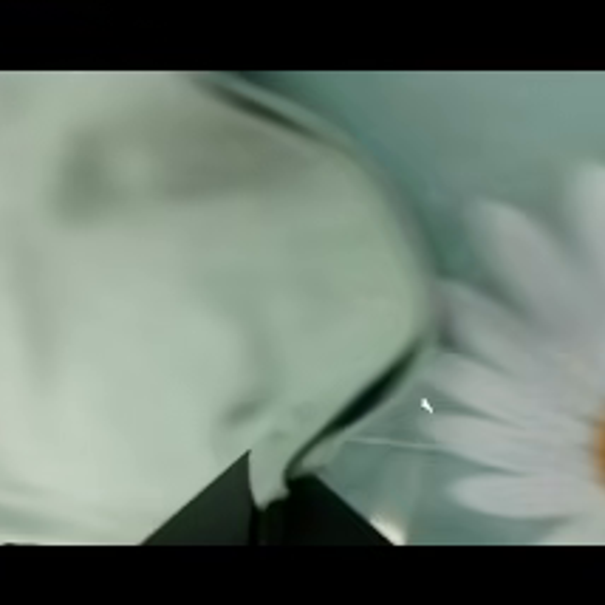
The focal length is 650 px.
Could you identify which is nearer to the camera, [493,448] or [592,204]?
[592,204]

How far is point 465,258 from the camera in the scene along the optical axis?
0.482ft

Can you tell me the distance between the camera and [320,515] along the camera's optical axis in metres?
0.14

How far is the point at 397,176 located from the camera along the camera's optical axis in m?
0.14

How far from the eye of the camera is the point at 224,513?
5.62 inches

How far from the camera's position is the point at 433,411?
0.586ft

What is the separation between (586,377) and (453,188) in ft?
0.17

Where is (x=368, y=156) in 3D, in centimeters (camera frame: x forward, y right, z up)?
(14.5, 1.4, 3.2)

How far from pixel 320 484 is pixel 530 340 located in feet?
0.20

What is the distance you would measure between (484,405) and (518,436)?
0.45 inches

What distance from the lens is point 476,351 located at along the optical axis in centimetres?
15.9

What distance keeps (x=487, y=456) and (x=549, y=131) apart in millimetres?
92

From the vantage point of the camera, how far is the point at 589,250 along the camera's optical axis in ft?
0.43

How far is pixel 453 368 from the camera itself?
16.6 cm

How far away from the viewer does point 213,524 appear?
0.446 feet

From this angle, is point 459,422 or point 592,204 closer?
point 592,204

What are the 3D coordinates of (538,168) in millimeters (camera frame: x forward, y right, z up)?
(126, 44, 25)

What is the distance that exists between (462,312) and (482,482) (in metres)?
0.06

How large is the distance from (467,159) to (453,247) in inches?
0.83

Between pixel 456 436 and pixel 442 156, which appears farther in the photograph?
pixel 456 436

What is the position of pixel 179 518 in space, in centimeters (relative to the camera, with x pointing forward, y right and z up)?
(13.8, -2.7, -4.7)
